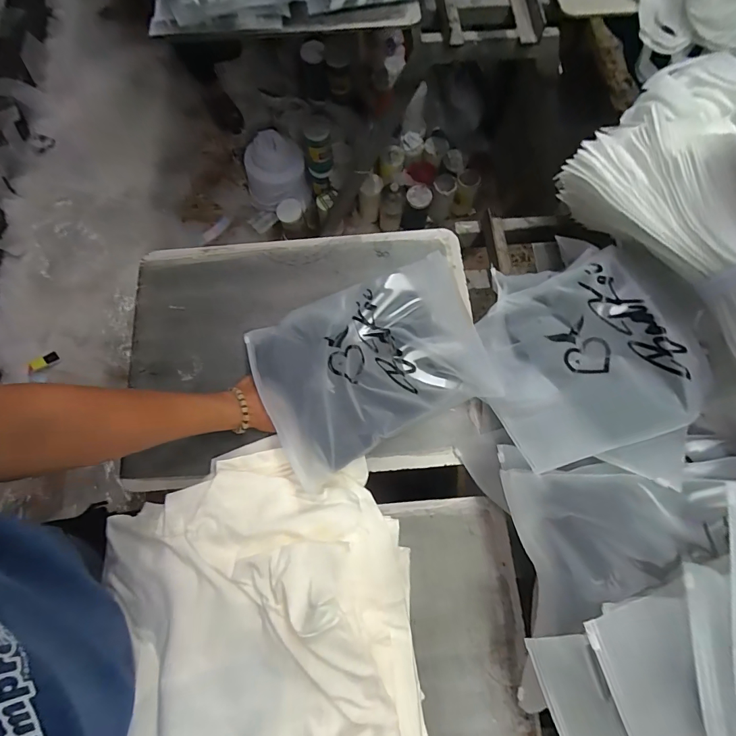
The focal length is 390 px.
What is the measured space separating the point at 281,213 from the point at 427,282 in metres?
1.006

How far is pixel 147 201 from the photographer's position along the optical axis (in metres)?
1.567

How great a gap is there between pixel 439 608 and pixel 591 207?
1.990 ft

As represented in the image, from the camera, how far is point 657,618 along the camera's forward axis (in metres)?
0.376

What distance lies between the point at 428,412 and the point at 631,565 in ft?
0.938

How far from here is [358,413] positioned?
0.558 metres

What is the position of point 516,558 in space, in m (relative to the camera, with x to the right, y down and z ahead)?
(0.219, 0.282, 0.573)

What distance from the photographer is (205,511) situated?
494 mm

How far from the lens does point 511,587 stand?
0.531 meters

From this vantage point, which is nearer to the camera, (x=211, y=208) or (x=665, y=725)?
(x=665, y=725)

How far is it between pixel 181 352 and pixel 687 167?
716 millimetres

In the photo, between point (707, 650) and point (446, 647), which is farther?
point (446, 647)

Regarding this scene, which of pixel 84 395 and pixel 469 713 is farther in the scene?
pixel 469 713

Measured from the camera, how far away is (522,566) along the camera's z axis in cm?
56.7

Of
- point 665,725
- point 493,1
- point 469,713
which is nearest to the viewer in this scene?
point 665,725

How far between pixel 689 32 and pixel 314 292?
0.947m

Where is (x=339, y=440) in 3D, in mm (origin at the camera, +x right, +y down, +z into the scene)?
(-40, 102, 545)

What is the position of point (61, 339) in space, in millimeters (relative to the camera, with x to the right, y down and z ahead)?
(-1146, -107, 1449)

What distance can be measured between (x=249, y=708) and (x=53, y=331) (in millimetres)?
1562

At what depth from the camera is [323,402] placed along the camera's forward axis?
560 mm

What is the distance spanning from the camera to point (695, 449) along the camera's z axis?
0.468 m

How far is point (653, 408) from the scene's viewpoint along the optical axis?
0.454 meters

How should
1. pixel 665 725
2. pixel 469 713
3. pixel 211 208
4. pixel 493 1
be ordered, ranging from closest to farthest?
pixel 665 725 → pixel 469 713 → pixel 493 1 → pixel 211 208
